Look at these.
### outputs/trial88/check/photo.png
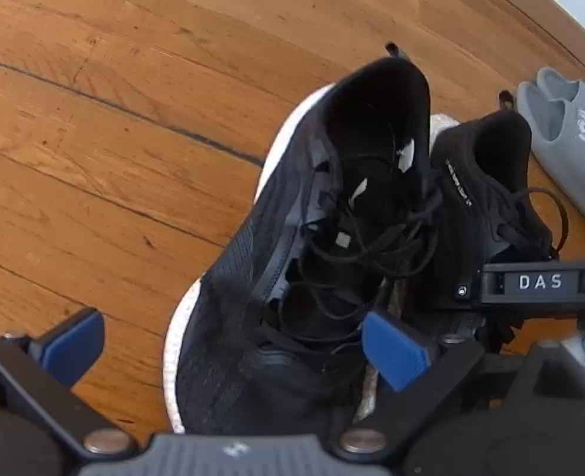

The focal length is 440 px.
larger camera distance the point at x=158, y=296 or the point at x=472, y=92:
The point at x=472, y=92.
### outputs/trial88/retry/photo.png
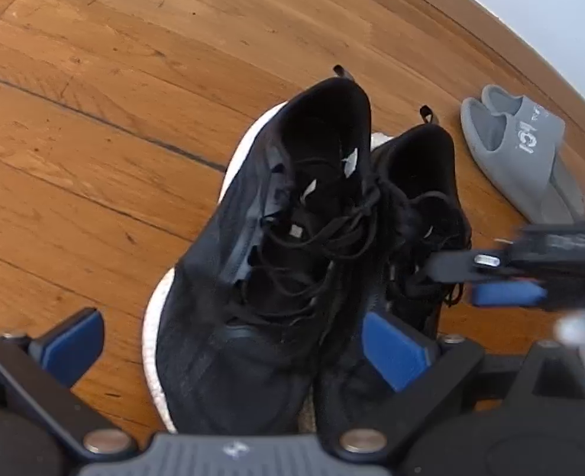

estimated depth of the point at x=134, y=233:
283 millimeters.
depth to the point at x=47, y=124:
279 millimeters.
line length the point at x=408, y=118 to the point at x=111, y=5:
346 millimeters.
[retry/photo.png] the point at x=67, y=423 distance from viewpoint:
61 millimeters.
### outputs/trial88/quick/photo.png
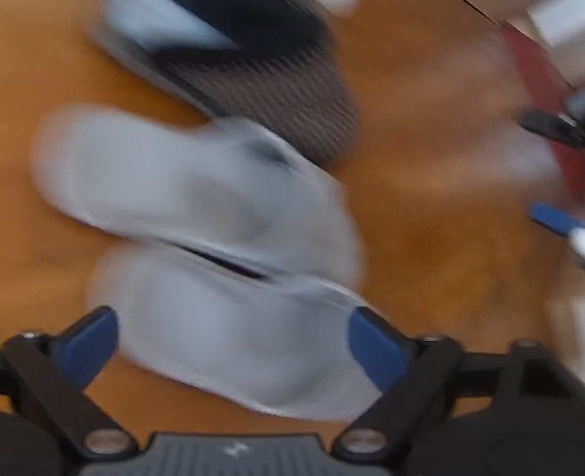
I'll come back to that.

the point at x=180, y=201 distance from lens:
267 millimeters.
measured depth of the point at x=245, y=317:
284 millimeters.
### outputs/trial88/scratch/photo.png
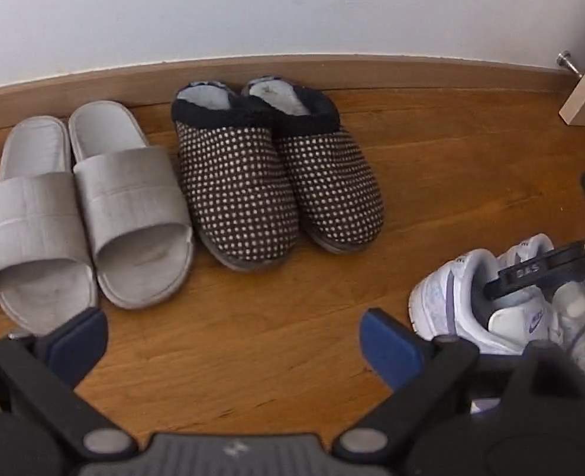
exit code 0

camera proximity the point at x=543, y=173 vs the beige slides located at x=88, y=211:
The beige slides located at x=88, y=211.
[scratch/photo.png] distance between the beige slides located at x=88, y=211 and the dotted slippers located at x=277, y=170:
175 millimeters.
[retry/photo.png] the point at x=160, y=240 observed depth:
290 millimeters.
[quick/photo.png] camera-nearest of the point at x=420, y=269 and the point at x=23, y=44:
The point at x=23, y=44.
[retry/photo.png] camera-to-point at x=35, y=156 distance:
267 millimeters.
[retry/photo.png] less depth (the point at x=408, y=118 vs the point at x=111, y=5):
The point at x=111, y=5.
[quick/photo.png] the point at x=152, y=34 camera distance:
259 millimeters.
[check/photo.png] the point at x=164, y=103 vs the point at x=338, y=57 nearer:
The point at x=164, y=103.
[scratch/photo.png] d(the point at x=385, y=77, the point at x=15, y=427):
651 millimeters.
